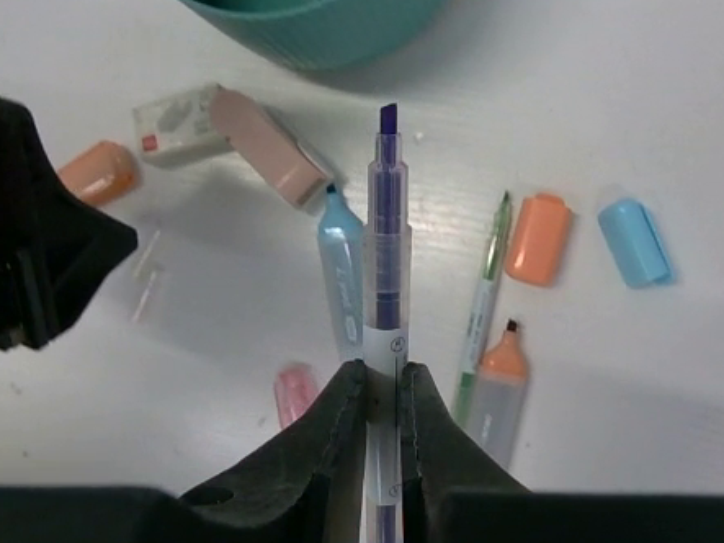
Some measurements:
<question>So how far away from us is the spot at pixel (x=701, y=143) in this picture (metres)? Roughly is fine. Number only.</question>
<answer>0.30</answer>
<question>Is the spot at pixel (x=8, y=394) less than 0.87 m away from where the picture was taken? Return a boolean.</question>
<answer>True</answer>
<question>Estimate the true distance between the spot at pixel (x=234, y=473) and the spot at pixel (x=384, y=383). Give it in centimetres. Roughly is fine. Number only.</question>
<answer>5</answer>
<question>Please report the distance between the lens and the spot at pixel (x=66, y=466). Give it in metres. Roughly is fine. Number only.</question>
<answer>0.39</answer>
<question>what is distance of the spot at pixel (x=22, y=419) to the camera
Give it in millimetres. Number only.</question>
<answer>404</answer>
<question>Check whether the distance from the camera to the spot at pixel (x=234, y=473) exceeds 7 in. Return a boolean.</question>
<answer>False</answer>
